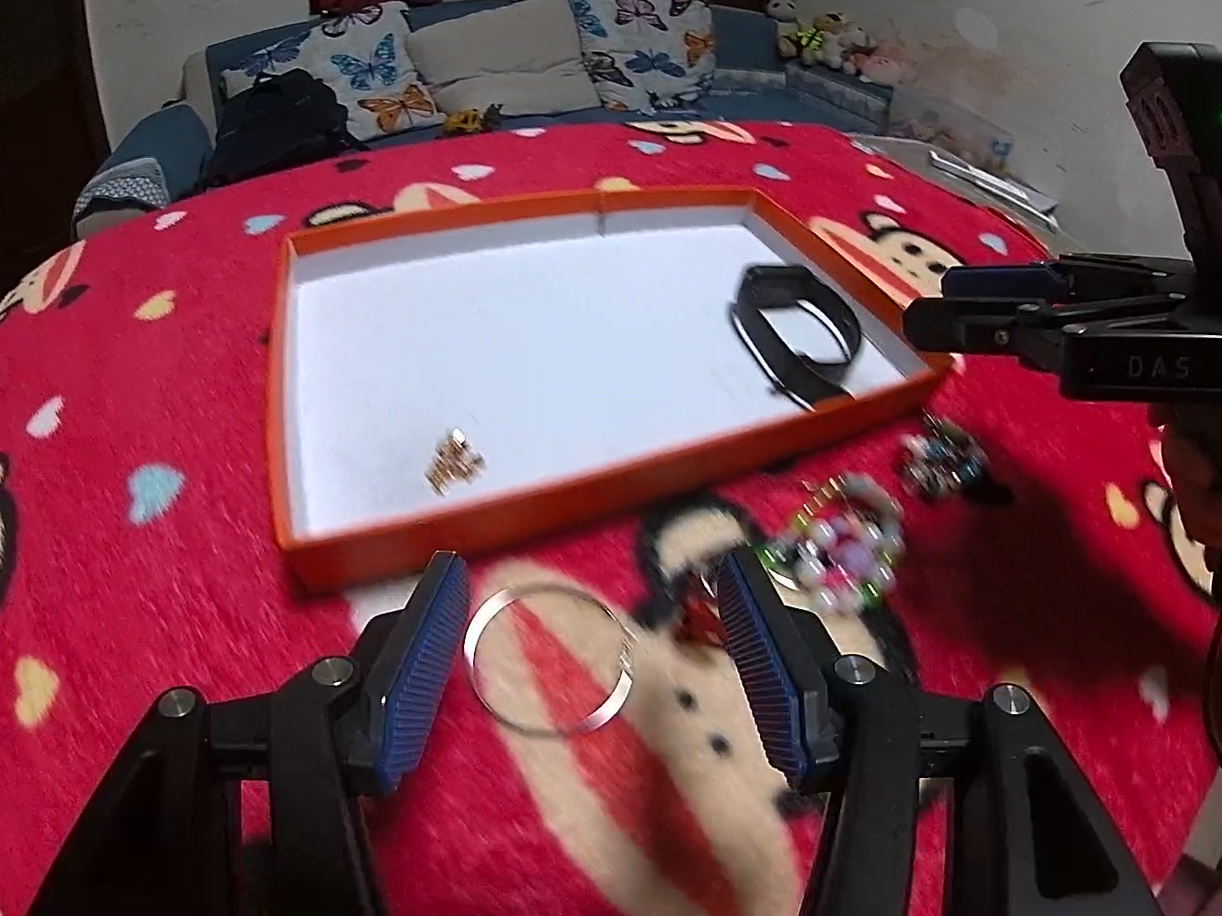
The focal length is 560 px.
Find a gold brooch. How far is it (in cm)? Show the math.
Pixel: (457, 461)
Edge pixels: (428, 481), (472, 446)
Size in pixels = sqrt((472 - 428)^2 + (481 - 446)^2) = 56 px
True size: about 2.1 cm
Distance from the camera = focal length * true size / size in pixels = 560 * 2.1 / 56 = 21.0 cm
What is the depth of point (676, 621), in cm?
16.8
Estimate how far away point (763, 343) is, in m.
0.253
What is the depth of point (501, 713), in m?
0.143
